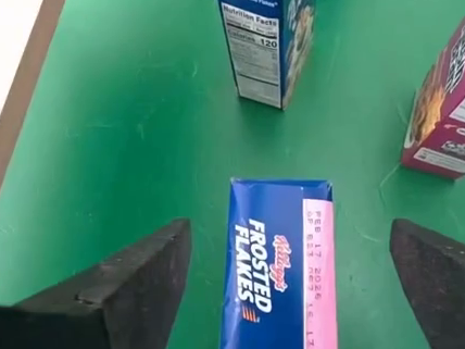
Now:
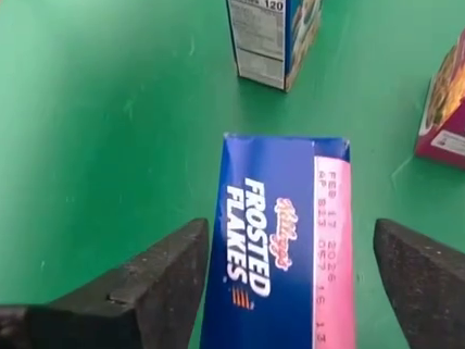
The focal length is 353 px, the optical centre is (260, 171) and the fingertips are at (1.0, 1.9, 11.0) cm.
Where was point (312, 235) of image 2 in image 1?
[302, 264]
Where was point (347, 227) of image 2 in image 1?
[330, 255]
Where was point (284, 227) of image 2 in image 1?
[280, 258]
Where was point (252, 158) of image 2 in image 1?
[254, 201]
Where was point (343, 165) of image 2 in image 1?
[327, 205]
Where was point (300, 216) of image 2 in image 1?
[293, 249]
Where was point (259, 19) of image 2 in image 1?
[255, 52]
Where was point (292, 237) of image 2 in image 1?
[287, 265]
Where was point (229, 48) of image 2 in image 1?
[230, 73]
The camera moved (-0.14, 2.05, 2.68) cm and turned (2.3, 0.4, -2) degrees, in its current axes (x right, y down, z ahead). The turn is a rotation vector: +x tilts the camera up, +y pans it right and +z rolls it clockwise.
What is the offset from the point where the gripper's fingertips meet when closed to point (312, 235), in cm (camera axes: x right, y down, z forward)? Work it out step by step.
Same point in image 1: (302, 264)
Lens distortion: small
Corrected for the turn = (302, 264) rotated by (-2.3, -0.4, 2) degrees = (296, 281)
Disparity in y = 281 - 235 = 46 px
Pixels from centre = 281 - 171 = 110 px
Depth = (focal length · move down - pixels from centre · move ahead) / disparity = (353 · 2.05 - 110 · 2.68) / 46 = (723.65 - 294.8) / 46 = 428.85 / 46 = 9.3 cm
Right of the camera = (x - centre x) · depth / focal length = (312 - 260) · 9.3 / 353 = 1.4 cm
Down from the camera = (y - centre y) · depth / focal length = (235 - 171) · 9.3 / 353 = 1.7 cm
Offset = (right, down, depth) - fingertips = (1.4, 1.7, 9.3) - (1.0, 1.9, 11.0) = (0.4, -0.2, -1.7) cm
Would the fingertips close on that exact spot? yes
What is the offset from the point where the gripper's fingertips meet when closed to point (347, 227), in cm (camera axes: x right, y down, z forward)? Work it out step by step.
Same point in image 1: (330, 255)
Lens distortion: small
Corrected for the turn = (330, 255) rotated by (-2.3, -0.4, 2) degrees = (325, 272)
Disparity in y = 272 - 227 = 45 px
Pixels from centre = 272 - 171 = 101 px
Depth = (focal length · move down - pixels from centre · move ahead) / disparity = (353 · 2.05 - 101 · 2.68) / 45 = (723.65 - 270.68) / 45 = 452.97 / 45 = 10.1 cm
Right of the camera = (x - centre x) · depth / focal length = (347 - 260) · 10.1 / 353 = 2.5 cm
Down from the camera = (y - centre y) · depth / focal length = (227 - 171) · 10.1 / 353 = 1.6 cm
Offset = (right, down, depth) - fingertips = (2.5, 1.6, 10.1) - (1.0, 1.9, 11.0) = (1.5, -0.3, -0.9) cm
Would the fingertips close on that exact spot? yes
